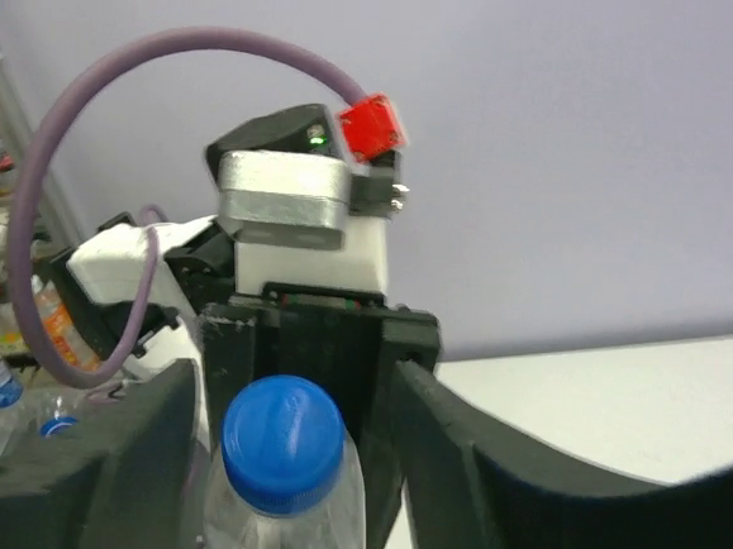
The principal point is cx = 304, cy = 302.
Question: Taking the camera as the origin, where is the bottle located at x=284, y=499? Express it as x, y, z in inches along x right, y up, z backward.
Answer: [-0.2, -1.8, -4.9]

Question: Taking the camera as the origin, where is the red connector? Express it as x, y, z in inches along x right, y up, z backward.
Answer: [0.9, 2.2, -7.1]

